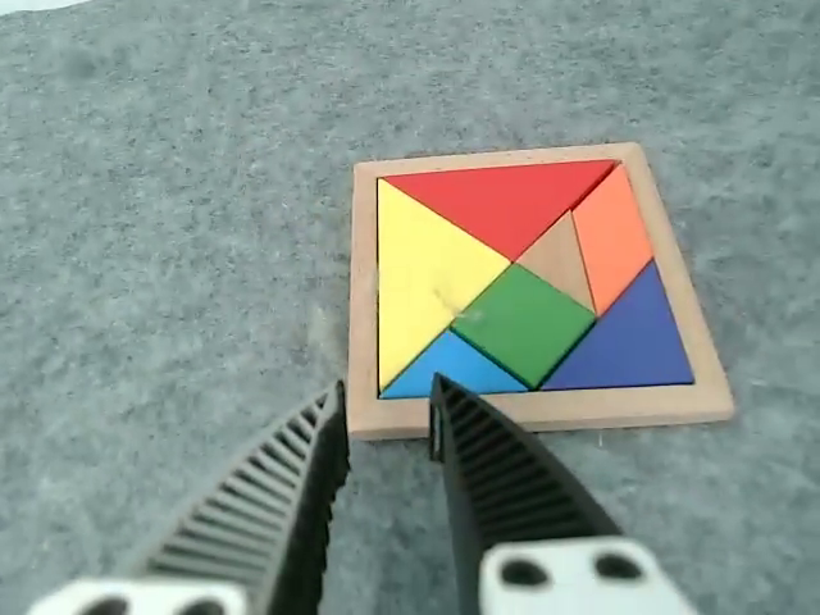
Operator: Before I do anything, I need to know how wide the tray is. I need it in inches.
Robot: 4.8
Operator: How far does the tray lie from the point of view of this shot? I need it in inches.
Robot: 8.4
